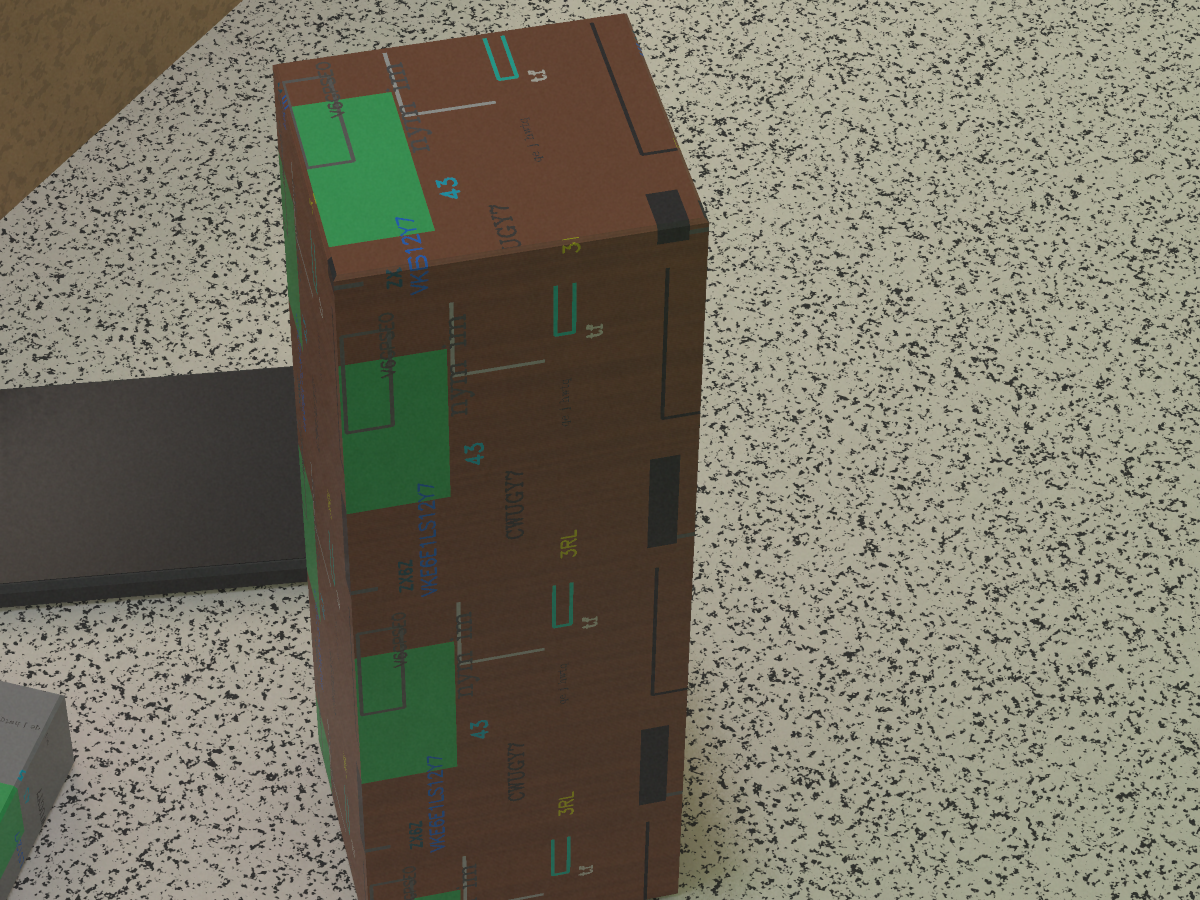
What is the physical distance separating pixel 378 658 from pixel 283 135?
11.2 cm

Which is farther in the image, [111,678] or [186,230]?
[186,230]

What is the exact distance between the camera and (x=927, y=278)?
38.31 inches

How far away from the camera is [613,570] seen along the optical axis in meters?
0.741

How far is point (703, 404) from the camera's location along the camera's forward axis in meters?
0.939

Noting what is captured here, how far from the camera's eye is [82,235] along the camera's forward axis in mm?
981

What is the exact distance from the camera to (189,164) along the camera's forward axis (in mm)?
1002

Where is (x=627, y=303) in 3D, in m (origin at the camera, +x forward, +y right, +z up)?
(0.687, 0.005, 0.028)

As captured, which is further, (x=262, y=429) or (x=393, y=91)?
(x=262, y=429)

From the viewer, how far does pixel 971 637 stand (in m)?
0.884

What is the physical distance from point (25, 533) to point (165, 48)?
0.190 m

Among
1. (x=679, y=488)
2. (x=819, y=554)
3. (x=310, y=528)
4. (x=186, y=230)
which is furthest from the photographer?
(x=186, y=230)

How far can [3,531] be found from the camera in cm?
89.3

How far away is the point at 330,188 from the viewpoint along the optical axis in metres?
0.681

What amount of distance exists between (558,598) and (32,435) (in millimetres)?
223

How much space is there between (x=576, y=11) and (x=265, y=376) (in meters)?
0.180

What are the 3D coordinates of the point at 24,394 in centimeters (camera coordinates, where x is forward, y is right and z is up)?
(92.6, -14.8, 1.4)
